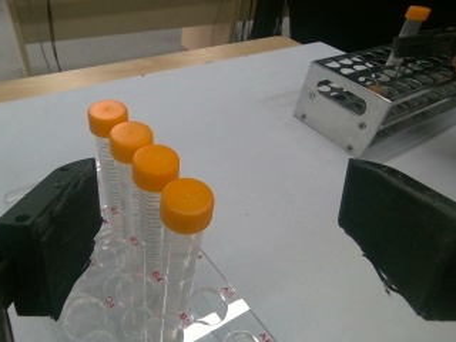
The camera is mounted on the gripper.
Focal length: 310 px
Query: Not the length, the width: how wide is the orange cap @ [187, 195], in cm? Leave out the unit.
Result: 1.9
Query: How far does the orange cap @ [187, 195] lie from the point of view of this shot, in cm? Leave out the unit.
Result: 12.0
